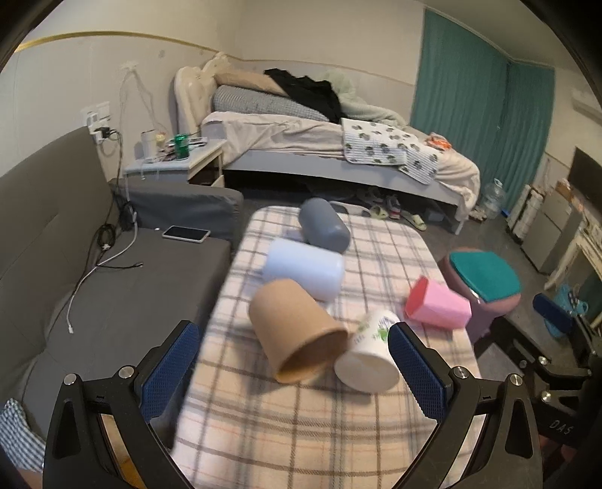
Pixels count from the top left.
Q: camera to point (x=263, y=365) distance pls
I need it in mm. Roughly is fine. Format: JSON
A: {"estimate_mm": 247}
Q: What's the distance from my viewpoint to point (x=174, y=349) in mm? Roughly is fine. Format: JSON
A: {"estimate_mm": 81}
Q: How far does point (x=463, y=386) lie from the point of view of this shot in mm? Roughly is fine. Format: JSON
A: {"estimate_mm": 54}
